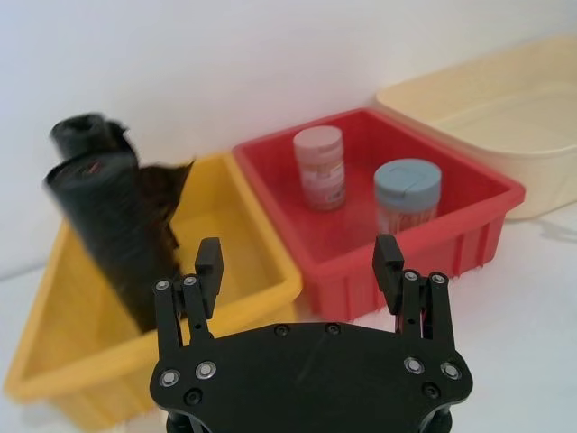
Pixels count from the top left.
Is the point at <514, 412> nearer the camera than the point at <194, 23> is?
yes

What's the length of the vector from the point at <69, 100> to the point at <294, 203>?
~250 mm

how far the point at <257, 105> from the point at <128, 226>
~268 mm

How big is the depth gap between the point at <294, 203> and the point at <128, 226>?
~235 mm

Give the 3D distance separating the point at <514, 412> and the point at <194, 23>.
~409 mm

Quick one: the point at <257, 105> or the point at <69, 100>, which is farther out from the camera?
the point at <257, 105>

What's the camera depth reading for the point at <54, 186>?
~174 mm

